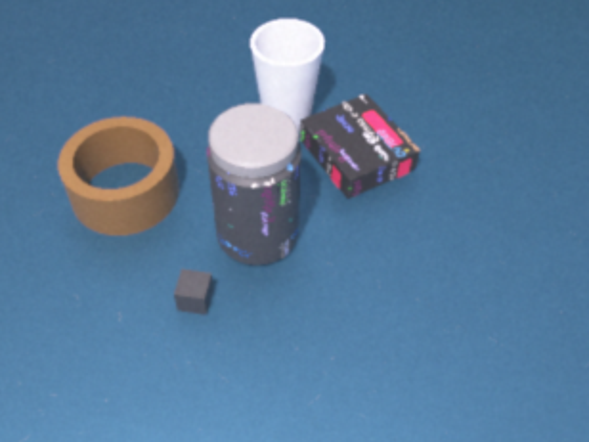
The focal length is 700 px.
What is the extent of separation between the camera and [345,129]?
2.176ft

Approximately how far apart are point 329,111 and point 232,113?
0.168m

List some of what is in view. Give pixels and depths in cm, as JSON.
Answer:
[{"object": "box", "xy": [358, 146], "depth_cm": 65.0}, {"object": "cup", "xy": [287, 79], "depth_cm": 63.4}, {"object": "jar", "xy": [255, 182], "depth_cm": 51.3}]

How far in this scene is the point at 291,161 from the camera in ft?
1.721

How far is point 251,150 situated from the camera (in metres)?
0.509

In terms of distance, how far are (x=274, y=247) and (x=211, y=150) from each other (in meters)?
0.106

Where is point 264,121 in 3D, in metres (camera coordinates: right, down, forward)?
(-0.023, -0.075, 0.528)

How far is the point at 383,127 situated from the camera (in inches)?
26.20

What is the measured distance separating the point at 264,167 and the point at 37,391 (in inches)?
9.55

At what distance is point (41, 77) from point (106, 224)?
0.238 metres

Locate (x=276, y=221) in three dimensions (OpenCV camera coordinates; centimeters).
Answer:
(-1.5, 0.0, 55.2)

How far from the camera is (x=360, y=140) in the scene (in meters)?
0.654

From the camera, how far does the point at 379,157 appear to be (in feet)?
2.103

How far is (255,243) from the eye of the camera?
568 mm

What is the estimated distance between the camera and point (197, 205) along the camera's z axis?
638 mm
